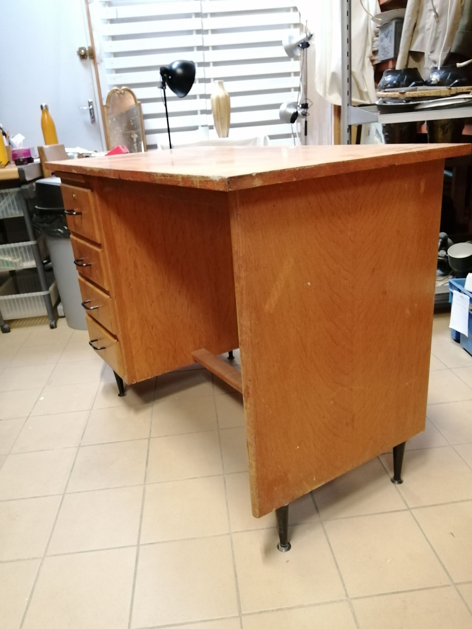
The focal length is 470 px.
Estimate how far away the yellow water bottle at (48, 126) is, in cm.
258.0
